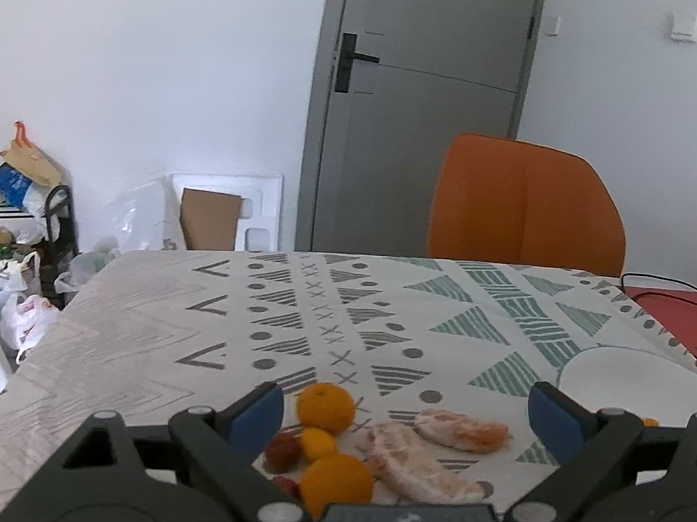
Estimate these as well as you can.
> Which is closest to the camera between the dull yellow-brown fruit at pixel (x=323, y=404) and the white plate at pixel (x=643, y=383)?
dull yellow-brown fruit
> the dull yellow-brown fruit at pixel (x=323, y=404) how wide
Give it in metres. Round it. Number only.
0.04
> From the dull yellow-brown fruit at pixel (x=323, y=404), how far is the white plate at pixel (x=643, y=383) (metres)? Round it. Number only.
0.30
